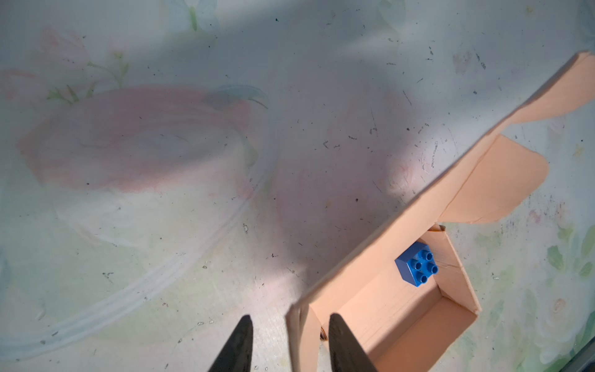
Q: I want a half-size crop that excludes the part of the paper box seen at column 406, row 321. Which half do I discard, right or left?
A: right
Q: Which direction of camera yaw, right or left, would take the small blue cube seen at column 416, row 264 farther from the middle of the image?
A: left
